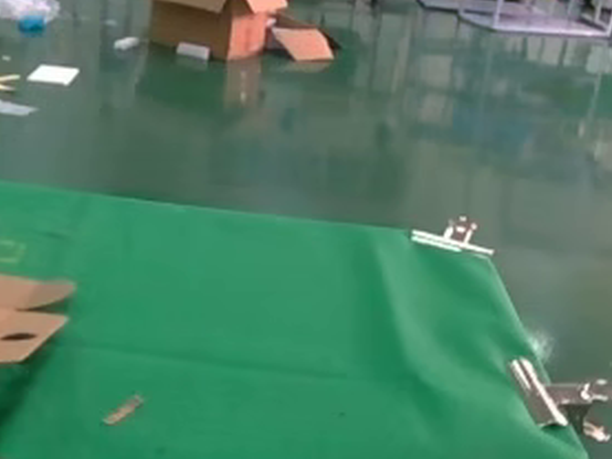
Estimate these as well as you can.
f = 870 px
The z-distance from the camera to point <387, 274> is 80 centimeters.
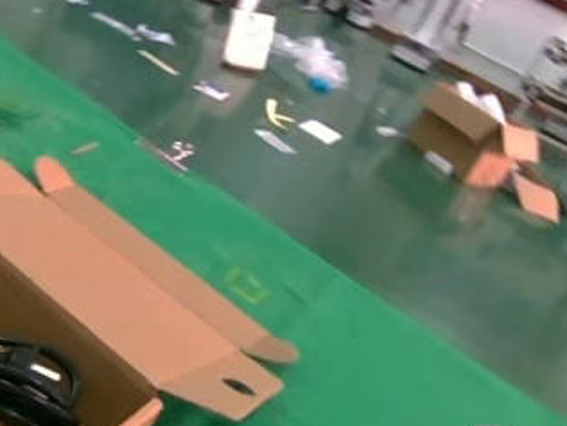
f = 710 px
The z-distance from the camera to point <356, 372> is 66 centimeters.
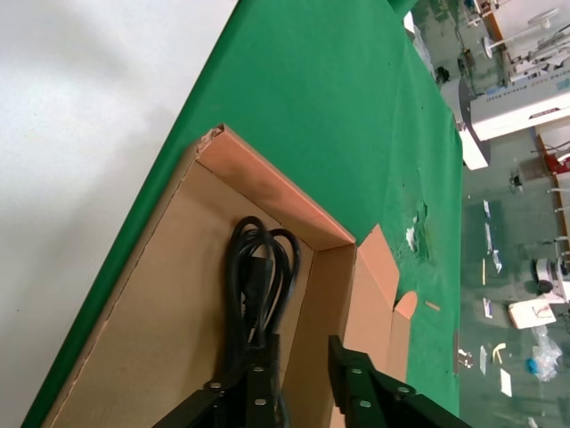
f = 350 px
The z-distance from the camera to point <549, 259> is 533 centimeters.
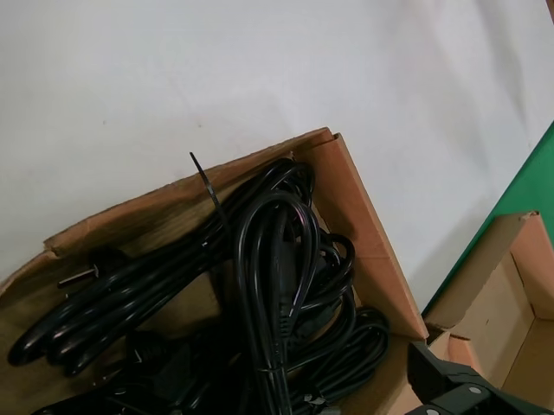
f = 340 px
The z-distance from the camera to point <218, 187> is 22 centimeters.
